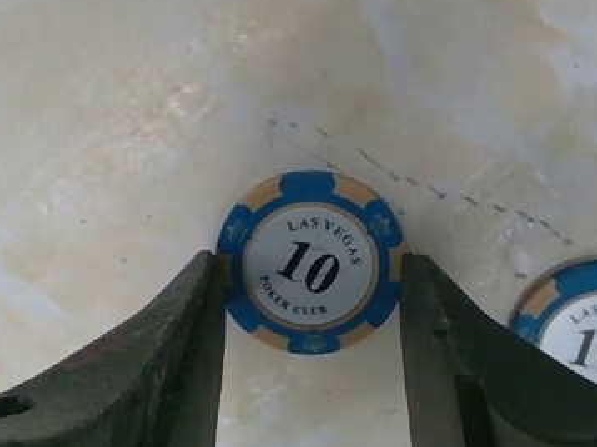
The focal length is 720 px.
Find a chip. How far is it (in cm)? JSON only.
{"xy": [312, 236], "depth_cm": 14.8}
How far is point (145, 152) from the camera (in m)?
0.147
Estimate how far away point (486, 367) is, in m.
0.086
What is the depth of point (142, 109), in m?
0.145
